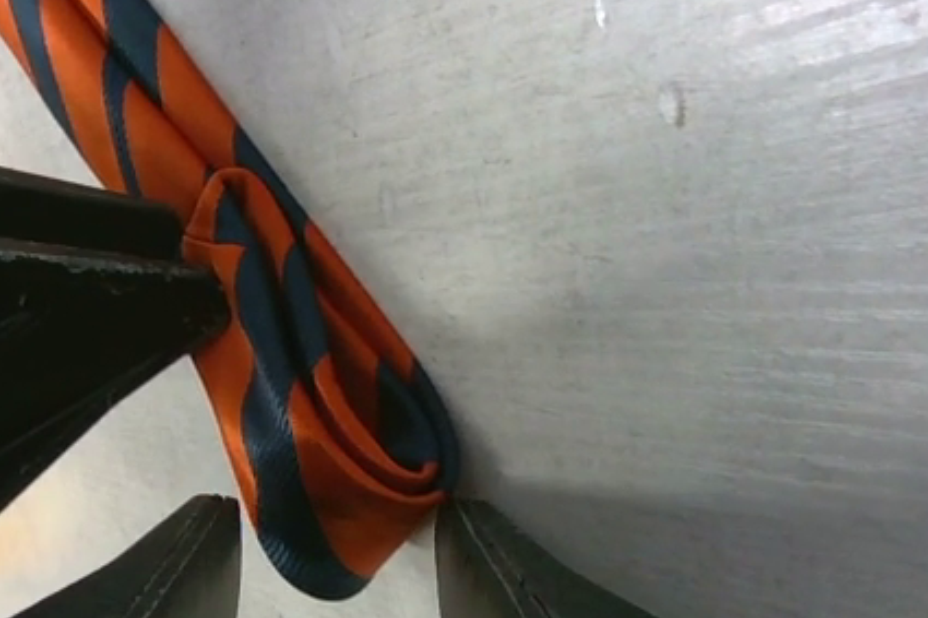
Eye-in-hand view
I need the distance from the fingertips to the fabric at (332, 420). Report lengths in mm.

17 mm

